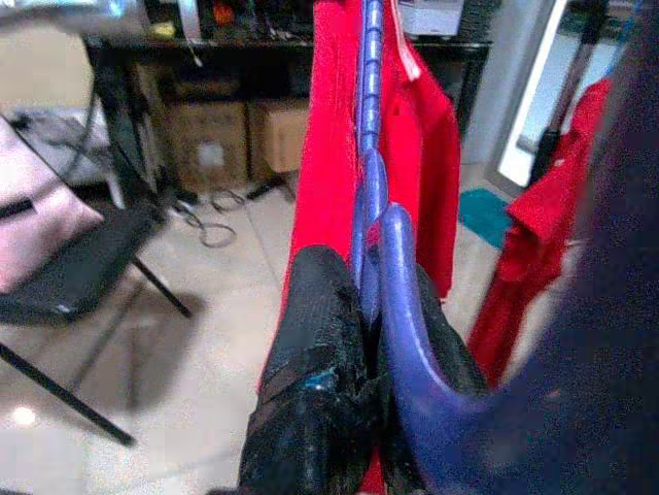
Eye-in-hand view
Prompt: Report the depth value at pixel [389, 335]. No need to be exact. Write numbers in words.
Response: Sixty-three millimetres

Prompt: Can you tell how far pixel [350, 340] is from the camera? No need to be exact. Write numbers in words.
Response: Sixty-three millimetres

Prompt: How far does pixel [577, 96] lie from the point of view of this shot? No need to be exact. Write numbers in words.
Response: Five hundred sixty-eight millimetres

Prompt: Please give distance of pixel [577, 96] from pixel [316, 258]. No need to be exact. Write numbers in words.
Response: Six hundred thirty millimetres

Prompt: What's the depth to pixel [49, 205]? No need to be exact. Write numbers in words.
Response: Eight hundred forty-seven millimetres

